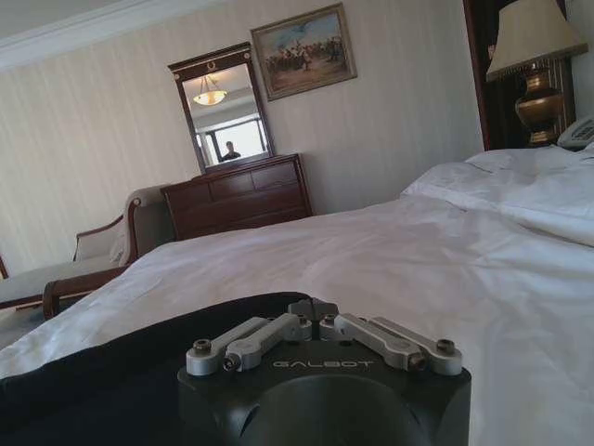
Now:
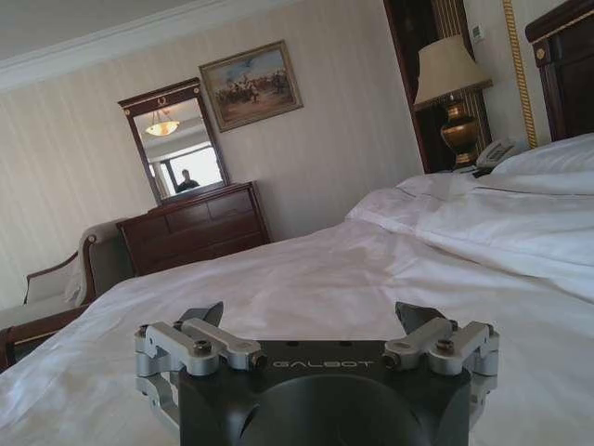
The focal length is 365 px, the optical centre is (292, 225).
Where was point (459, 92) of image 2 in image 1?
[545, 59]
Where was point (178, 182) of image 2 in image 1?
[222, 154]
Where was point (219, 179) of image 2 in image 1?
[264, 151]
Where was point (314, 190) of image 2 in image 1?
[362, 167]
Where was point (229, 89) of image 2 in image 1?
[281, 55]
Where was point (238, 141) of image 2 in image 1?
[286, 111]
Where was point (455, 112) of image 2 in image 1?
[535, 83]
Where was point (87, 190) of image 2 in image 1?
[135, 154]
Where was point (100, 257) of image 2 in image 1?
[144, 221]
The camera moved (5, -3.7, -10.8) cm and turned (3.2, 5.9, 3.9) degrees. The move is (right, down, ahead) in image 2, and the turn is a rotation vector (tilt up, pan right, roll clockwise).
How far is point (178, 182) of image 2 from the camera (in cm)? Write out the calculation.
Match in image 1: (222, 154)
Lens distortion: small
Corrected for the turn = (222, 154) rotated by (-3.2, -5.9, -3.9) degrees = (179, 180)
Parallax in y = 180 − 182 = -2 px, too small to triangulate
Depth ≈ 332.1 cm
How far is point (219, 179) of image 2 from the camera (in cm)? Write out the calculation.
Match in image 1: (264, 151)
Lens distortion: small
Corrected for the turn = (264, 151) rotated by (-3.2, -5.9, -3.9) degrees = (222, 174)
Parallax in y = 174 − 179 = -5 px, too small to triangulate
Depth ≈ 332.7 cm
